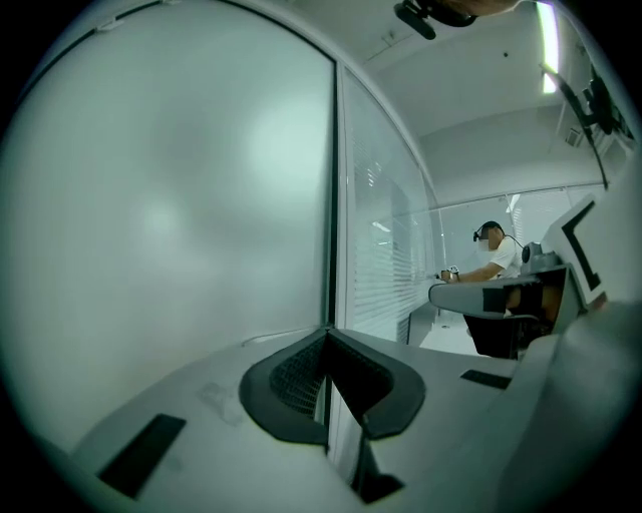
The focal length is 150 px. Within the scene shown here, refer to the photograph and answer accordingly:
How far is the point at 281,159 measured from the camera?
0.860 feet

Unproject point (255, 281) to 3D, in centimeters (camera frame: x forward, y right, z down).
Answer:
(21.9, -10.5, 3.9)

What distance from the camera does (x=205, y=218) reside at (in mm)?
175

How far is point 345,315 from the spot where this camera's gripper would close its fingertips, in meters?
0.214

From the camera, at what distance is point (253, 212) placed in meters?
0.224

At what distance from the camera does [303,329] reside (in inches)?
10.61

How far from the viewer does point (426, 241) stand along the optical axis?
1.039 metres

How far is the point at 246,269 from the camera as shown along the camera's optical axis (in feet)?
0.694

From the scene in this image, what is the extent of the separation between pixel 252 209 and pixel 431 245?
1.441 meters

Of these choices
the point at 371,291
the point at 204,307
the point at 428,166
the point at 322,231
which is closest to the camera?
the point at 204,307

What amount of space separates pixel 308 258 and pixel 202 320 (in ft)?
0.666

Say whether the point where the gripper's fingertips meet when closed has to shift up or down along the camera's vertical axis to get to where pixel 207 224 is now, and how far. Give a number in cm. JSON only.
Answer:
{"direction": "up", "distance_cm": 9.6}

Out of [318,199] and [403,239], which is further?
[403,239]

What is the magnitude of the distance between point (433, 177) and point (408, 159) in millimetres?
1780

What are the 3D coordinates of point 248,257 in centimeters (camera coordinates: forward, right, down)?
(21.5, -11.4, 0.2)

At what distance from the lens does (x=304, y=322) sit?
0.273 m

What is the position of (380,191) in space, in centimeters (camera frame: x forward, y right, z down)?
(52.8, 21.4, -24.2)

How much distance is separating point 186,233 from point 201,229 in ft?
0.068

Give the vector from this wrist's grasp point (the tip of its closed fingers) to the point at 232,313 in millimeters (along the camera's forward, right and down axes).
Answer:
(81, -139, 29)

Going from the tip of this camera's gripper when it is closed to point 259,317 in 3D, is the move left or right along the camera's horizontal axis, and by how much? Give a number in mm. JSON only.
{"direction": "left", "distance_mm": 109}

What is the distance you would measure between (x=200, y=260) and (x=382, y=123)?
108.9 cm

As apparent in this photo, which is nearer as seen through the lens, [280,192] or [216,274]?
[216,274]

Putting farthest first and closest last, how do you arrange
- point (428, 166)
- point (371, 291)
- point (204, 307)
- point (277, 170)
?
point (428, 166) > point (371, 291) > point (277, 170) > point (204, 307)

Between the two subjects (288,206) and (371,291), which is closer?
(288,206)

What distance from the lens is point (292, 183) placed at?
0.277 metres

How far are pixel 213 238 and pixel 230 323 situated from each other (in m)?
0.122

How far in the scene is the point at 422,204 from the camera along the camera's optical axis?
1096 millimetres
